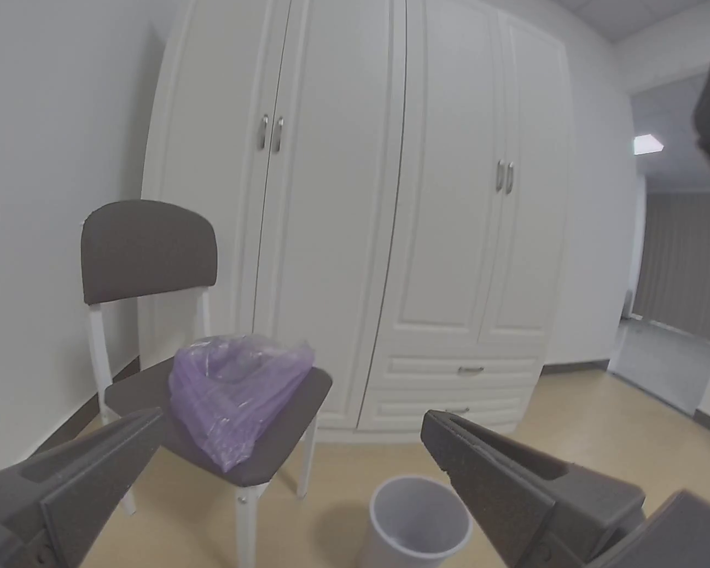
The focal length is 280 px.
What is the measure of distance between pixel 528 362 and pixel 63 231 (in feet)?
5.765

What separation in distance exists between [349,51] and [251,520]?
119.3 cm

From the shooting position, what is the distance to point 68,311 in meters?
0.600

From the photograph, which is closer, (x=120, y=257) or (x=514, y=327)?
(x=120, y=257)

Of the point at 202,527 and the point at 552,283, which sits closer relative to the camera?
the point at 202,527

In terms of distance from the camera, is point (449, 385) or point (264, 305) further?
point (449, 385)

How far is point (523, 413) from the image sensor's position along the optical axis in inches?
46.20

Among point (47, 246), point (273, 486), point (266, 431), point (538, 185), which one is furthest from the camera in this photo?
point (538, 185)

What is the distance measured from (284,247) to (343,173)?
284 mm

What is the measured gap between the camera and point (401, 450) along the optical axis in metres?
1.026

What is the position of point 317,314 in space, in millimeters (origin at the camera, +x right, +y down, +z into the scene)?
(-115, 94, 876)

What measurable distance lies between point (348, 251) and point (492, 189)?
0.551m

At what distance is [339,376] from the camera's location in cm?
93.8

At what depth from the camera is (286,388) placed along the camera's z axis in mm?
512

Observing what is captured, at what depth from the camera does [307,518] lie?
65.5 centimetres

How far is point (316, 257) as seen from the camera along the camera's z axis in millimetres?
841

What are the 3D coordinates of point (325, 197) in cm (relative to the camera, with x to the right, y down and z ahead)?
(-8.1, -25.5, 81.3)

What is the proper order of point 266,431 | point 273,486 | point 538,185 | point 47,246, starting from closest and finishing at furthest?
point 266,431 < point 47,246 < point 273,486 < point 538,185

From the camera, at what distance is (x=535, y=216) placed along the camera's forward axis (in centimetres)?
99.0

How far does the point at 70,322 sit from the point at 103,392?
48.5 centimetres

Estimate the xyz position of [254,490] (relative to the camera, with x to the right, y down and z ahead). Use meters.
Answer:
(-0.134, 0.308, 0.344)

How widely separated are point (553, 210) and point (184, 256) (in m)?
1.275

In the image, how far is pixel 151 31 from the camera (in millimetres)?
748
